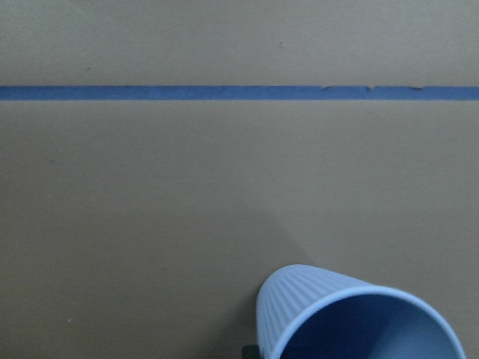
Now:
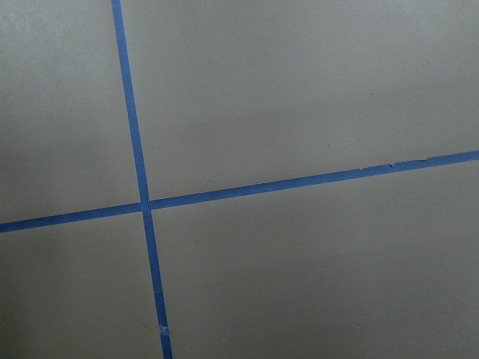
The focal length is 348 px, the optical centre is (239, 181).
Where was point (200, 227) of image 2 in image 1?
[61, 140]
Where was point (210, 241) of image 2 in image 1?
[74, 163]
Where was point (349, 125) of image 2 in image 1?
[316, 17]
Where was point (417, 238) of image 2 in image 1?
[390, 204]
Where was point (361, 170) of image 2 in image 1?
[324, 89]
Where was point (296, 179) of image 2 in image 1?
[222, 88]
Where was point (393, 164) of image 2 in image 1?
[372, 88]
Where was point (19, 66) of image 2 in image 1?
out of view
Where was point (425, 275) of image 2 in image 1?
[394, 262]
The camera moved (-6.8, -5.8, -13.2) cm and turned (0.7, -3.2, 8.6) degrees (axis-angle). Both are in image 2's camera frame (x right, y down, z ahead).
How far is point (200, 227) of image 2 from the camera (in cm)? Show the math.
Match in image 1: (61, 140)
Lens distortion: small
With the camera's turn undone = (61, 140) rotated by (-0.7, 3.2, -8.6) degrees = (81, 170)
Shift in x = 81 - 200 = -119 px
Pixels from centre = 81 - 239 = -158 px
Depth = (focal length × move right - pixels from centre × move ahead) / shift = (348 × (-6.8) - (-158) × (-13.2)) / (-119) = (-2366.4 - 2085.6) / (-119) = -4452 / (-119) = 37.4 cm
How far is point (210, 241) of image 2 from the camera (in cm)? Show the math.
Match in image 1: (74, 163)
Lens distortion: small
With the camera's turn undone = (74, 163) rotated by (-0.7, 3.2, -8.6) degrees = (97, 190)
Shift in x = 97 - 210 = -113 px
Pixels from centre = 97 - 239 = -142 px
Depth = (focal length × move right - pixels from centre × move ahead) / shift = (348 × (-6.8) - (-142) × (-13.2)) / (-113) = (-2366.4 - 1874.4) / (-113) = -4240.8 / (-113) = 37.5 cm
